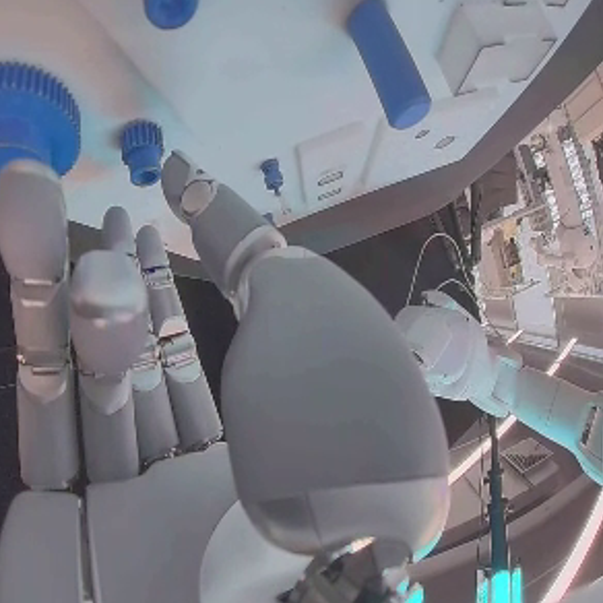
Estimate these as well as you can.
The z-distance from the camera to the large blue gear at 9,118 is 0.052 metres.
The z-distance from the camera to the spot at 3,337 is 0.414 metres.
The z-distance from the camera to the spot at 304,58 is 0.100 metres.
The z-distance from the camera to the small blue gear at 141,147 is 0.104 metres.
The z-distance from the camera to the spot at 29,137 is 0.060 metres.
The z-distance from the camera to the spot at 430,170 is 0.344 metres.
